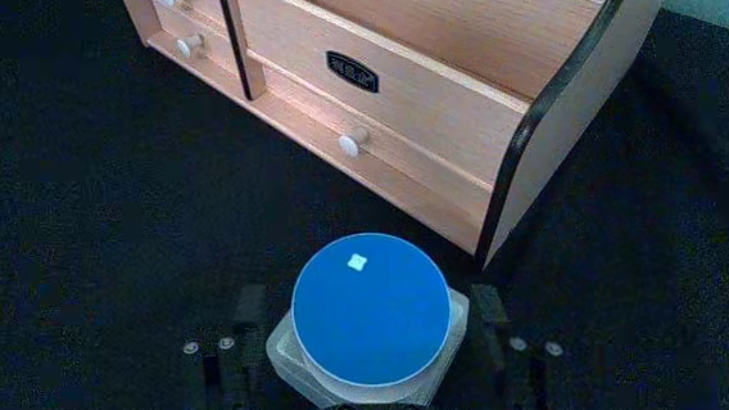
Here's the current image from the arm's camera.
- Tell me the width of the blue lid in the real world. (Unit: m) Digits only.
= 0.050
